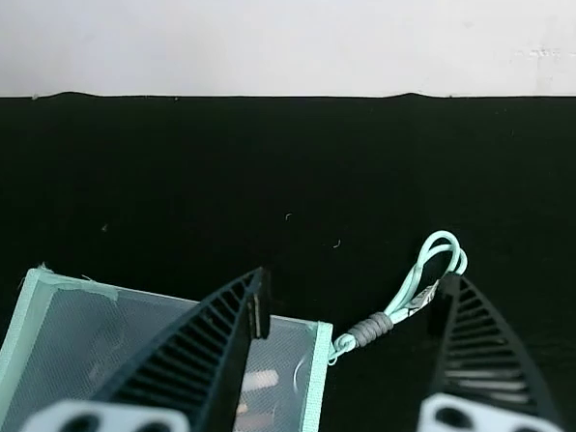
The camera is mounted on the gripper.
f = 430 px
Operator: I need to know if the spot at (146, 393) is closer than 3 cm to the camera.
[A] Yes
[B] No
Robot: B
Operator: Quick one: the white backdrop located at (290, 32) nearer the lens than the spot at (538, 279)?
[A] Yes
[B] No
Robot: B
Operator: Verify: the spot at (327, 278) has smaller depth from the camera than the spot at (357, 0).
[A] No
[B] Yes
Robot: B
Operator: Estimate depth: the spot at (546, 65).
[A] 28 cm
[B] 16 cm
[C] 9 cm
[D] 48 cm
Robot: D
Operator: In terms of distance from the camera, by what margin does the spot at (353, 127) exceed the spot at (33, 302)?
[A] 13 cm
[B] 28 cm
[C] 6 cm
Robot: A
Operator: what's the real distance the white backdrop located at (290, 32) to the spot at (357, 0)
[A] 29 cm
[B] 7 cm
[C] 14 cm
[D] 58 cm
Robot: B
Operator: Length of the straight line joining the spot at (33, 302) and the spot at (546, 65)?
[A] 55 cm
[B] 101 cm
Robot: A
